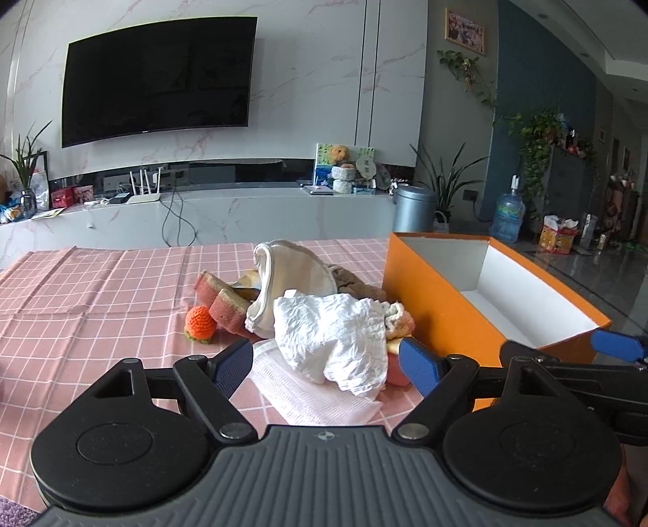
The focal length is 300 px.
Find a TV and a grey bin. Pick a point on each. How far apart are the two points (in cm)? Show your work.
TV: at (158, 77), depth ≈ 126.1 cm
Grey bin: at (412, 213), depth ≈ 167.4 cm
Difference in the image plane ≈ 165.2 cm
Depth difference = 167.4 − 126.1 = 41.3 cm
Straight-line distance = √(difference in the image plane² + depth difference²) = √(165.2² + 41.3²) = 170.3 cm
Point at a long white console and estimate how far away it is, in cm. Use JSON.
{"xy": [202, 214], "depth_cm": 155.8}
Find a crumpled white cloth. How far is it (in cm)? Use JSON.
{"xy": [332, 328], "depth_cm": 30.1}
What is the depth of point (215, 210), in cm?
156.9
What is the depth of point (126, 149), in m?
1.465
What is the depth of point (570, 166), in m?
2.076
